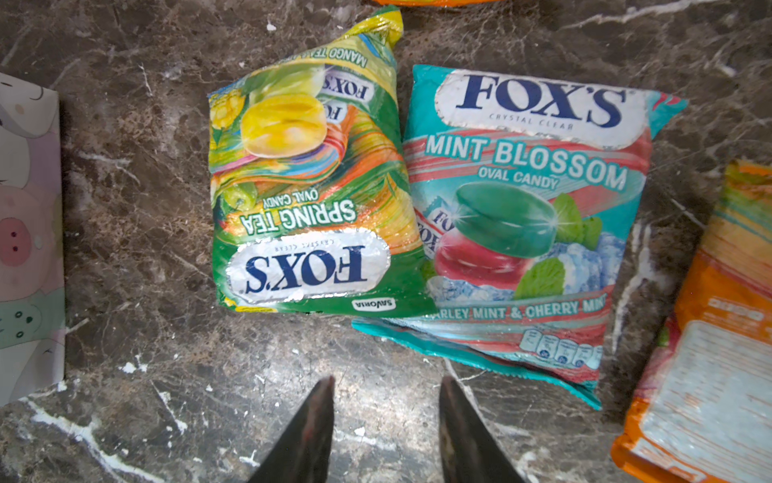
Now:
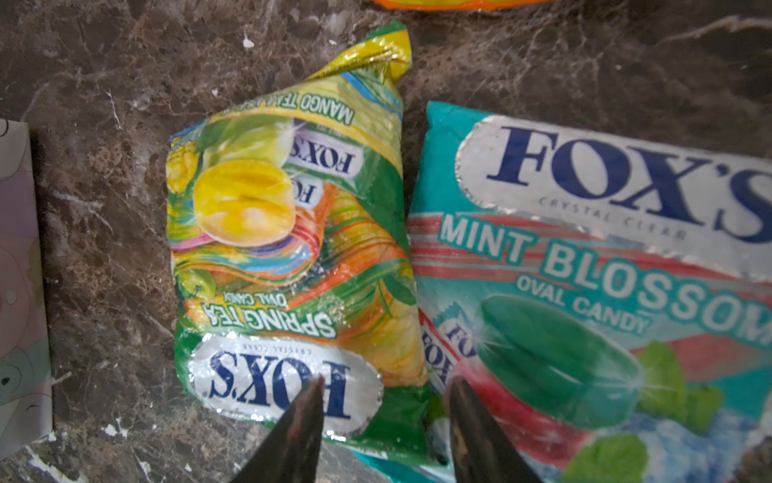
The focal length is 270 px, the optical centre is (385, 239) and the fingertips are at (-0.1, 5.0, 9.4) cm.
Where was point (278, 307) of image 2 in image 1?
[310, 202]
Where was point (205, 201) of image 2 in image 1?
[252, 128]
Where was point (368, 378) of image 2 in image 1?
[379, 252]
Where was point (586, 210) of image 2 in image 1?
[517, 118]
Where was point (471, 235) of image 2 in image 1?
[447, 146]
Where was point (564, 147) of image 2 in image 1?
[502, 83]
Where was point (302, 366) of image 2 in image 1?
[325, 254]
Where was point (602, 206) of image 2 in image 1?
[526, 115]
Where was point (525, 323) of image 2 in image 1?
[485, 198]
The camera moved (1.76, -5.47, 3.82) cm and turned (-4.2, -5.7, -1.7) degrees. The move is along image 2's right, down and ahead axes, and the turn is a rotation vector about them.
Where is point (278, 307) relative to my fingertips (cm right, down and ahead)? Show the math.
Match in image 1: (310, 202)
Lens distortion: small
With the camera's turn undone = (310, 202) rotated by (4.2, 5.7, 1.7) degrees = (339, 181)
Shift in y = 181 − 307 = -126 px
Pixels from centre = 181 − 239 = -58 px
Depth = (focal length × move down − pixels from centre × move ahead) ÷ shift = (270 × (-5.47) − (-58) × 3.82) ÷ (-126) = (-1476.9 − (-221.56)) ÷ (-126) = -1255.34 ÷ (-126) = 10.0 cm
Right of the camera = (x − centre x) × depth ÷ focal length = (278 − 385) × 10.0 ÷ 270 = -4.0 cm
Down from the camera = (y − centre y) × depth ÷ focal length = (307 − 239) × 10.0 ÷ 270 = 2.5 cm
From the fingertips = (right, down, depth) − fingertips = (-4.0, 2.5, 10.0) − (-0.1, 5.0, 9.4) = (-3.9, -2.5, 0.6) cm
Would the fingertips close on that exact spot? no
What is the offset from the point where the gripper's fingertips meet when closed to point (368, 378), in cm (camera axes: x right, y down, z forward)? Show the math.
Match in image 1: (379, 252)
Lens distortion: small
With the camera's turn undone = (379, 252) rotated by (4.2, 5.7, 1.7) degrees = (406, 232)
Shift in y = 232 − 378 = -146 px
Pixels from centre = 232 − 239 = -7 px
Depth = (focal length × move down − pixels from centre × move ahead) ÷ shift = (270 × (-5.47) − (-7) × 3.82) ÷ (-146) = (-1476.9 − (-26.74)) ÷ (-146) = -1450.16 ÷ (-146) = 9.9 cm
Right of the camera ≈ -0.6 cm
Down from the camera ≈ 4.8 cm
From the fingertips = (right, down, depth) − fingertips = (-0.6, 4.8, 9.9) − (-0.1, 5.0, 9.4) = (-0.5, -0.2, 0.5) cm
Would the fingertips close on that exact spot? maybe
